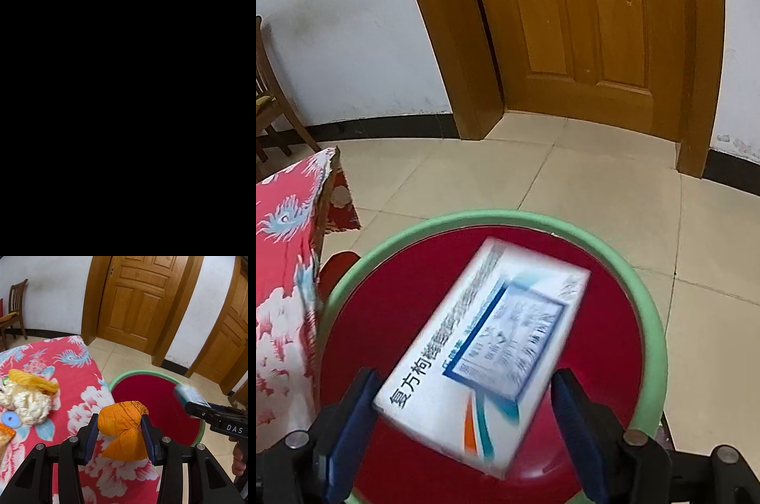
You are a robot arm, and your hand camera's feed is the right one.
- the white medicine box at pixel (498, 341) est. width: 4.6 cm
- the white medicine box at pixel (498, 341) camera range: 11.1 cm
